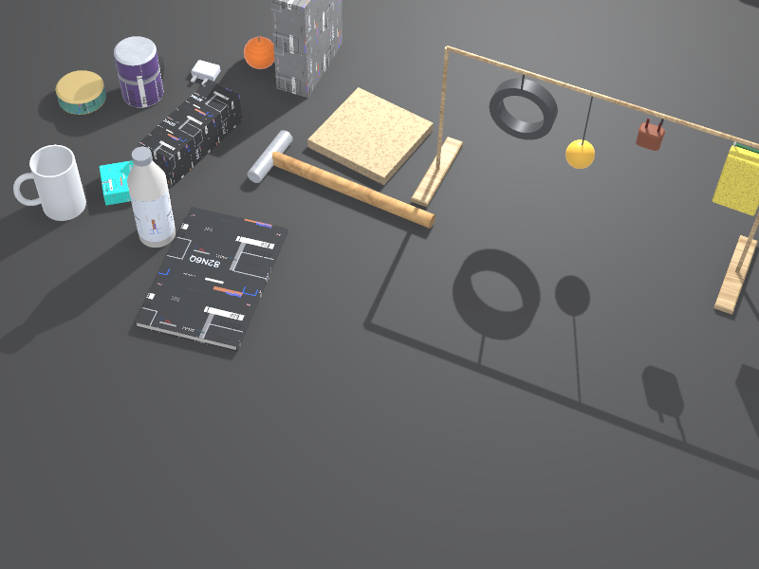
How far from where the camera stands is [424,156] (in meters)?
2.173

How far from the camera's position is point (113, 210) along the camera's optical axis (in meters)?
2.088

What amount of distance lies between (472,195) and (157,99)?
1.963 feet

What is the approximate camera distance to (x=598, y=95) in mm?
1858

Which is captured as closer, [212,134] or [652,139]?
[652,139]

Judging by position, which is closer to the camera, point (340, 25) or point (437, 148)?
point (437, 148)

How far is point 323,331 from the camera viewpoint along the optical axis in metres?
1.943

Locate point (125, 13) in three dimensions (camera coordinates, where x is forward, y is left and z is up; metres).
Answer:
(2.389, 0.488, 0.521)

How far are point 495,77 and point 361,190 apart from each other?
1.285 ft

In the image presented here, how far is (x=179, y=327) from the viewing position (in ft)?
6.321

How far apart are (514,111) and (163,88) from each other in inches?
25.20

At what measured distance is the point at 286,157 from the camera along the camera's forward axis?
2.132 metres

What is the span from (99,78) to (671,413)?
1.157 metres

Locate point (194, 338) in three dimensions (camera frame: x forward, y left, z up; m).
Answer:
(1.924, 0.286, -0.083)

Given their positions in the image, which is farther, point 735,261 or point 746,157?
point 735,261

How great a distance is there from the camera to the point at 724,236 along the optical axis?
2.073m

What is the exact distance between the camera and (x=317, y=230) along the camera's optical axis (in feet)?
6.782
